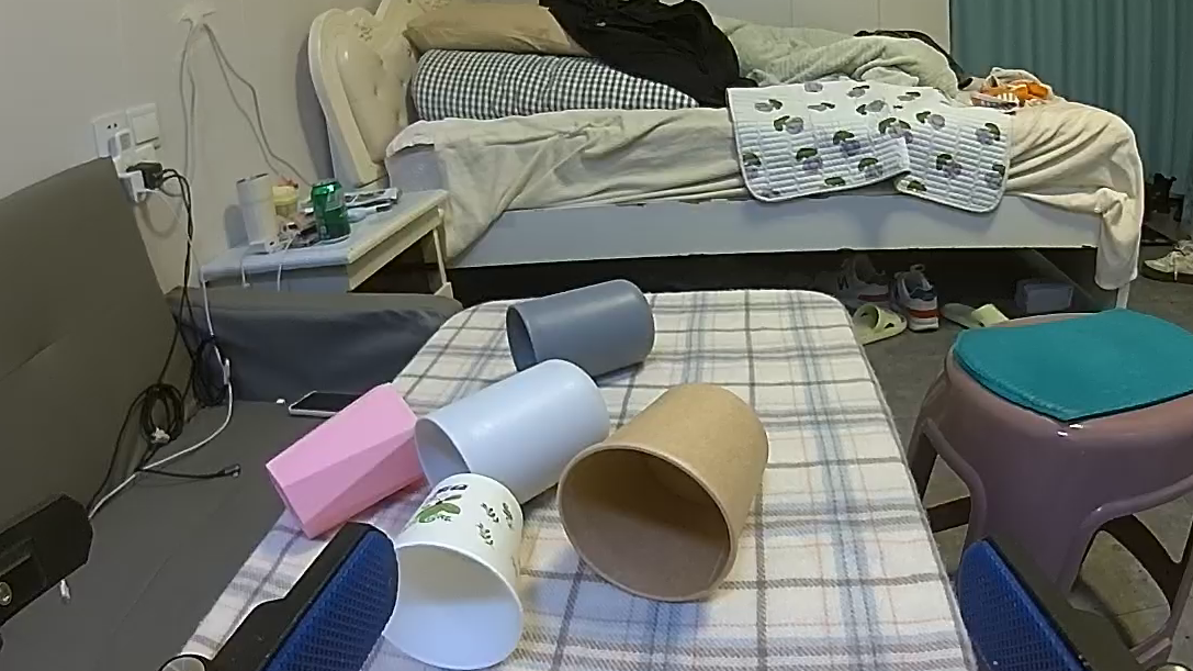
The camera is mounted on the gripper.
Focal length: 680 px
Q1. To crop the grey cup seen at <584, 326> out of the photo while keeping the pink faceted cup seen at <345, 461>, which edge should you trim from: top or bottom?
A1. Top

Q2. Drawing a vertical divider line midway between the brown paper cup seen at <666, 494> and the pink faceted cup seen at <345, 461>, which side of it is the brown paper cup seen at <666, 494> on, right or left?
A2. Right

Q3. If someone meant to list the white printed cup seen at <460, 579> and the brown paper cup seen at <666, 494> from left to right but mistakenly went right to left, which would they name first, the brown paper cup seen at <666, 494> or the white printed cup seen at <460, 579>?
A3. The brown paper cup

